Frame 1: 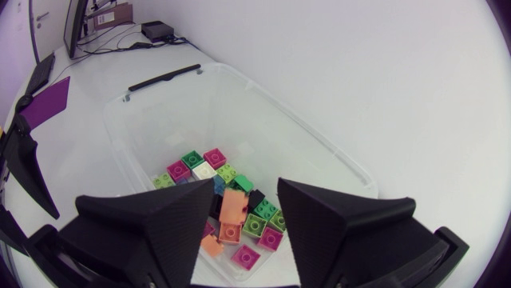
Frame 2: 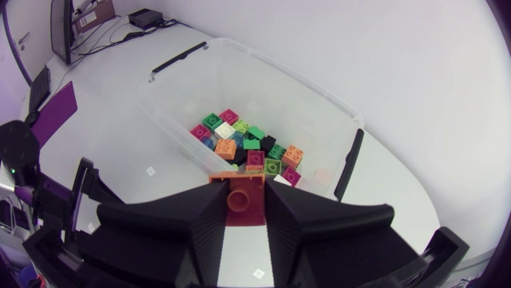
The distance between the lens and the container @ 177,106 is 0.296 metres.
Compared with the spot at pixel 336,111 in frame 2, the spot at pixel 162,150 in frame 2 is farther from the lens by 0.111 metres.
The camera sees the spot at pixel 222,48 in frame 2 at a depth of 0.294 metres.
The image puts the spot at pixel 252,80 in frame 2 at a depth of 0.305 metres.
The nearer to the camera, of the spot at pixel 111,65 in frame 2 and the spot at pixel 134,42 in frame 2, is the spot at pixel 111,65 in frame 2.
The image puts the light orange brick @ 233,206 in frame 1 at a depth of 0.263 metres.
